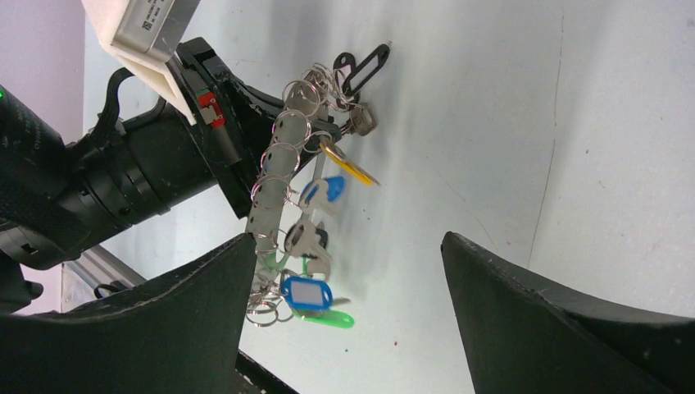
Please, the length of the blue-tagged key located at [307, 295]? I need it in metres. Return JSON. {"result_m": 0.027}
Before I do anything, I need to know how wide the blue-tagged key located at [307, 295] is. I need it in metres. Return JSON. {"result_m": 0.017}
